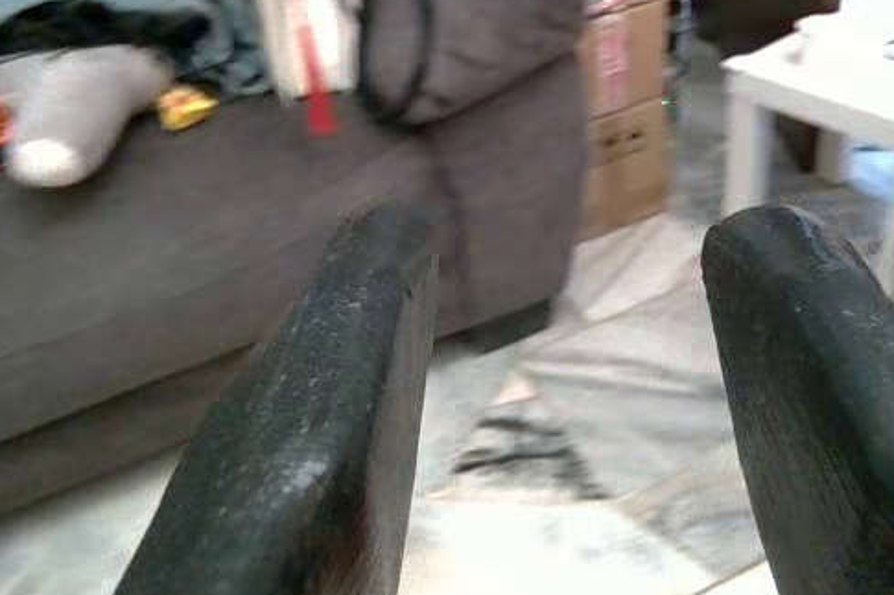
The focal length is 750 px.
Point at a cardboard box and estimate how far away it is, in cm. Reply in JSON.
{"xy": [622, 46], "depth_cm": 120.0}
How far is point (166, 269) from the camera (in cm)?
82.1
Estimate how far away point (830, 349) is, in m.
0.07
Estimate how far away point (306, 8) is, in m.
0.91
